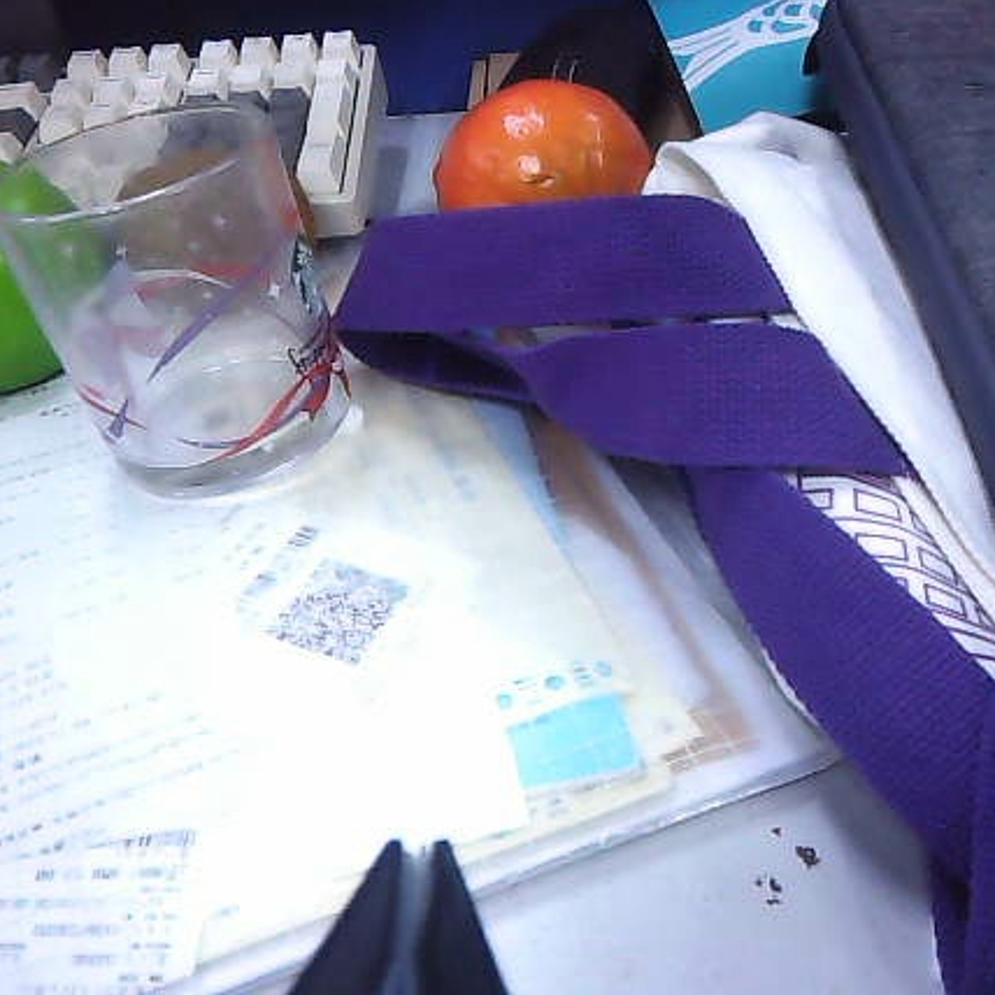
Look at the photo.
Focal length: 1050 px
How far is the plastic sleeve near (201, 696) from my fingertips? 0.171 m
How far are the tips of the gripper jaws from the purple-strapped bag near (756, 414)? 0.163 m
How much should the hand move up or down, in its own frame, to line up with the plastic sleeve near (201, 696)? down: 0.103 m
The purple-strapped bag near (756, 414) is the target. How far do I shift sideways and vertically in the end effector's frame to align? right: 0.061 m, down: 0.040 m
